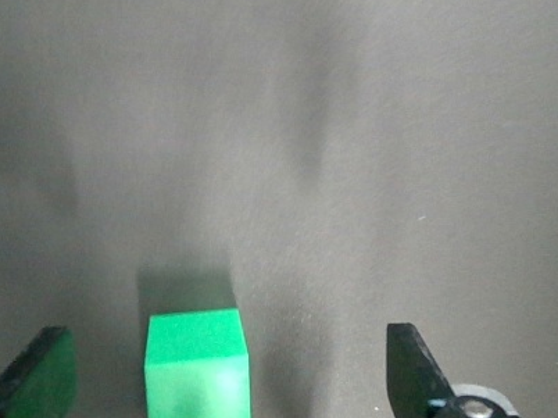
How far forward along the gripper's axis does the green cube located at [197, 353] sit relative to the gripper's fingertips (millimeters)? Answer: For the fingertips to be even with the green cube located at [197, 353], the arm must advance 17 millimeters.
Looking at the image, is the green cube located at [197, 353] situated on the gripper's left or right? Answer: To reach the green cube located at [197, 353], the hand has to go left.
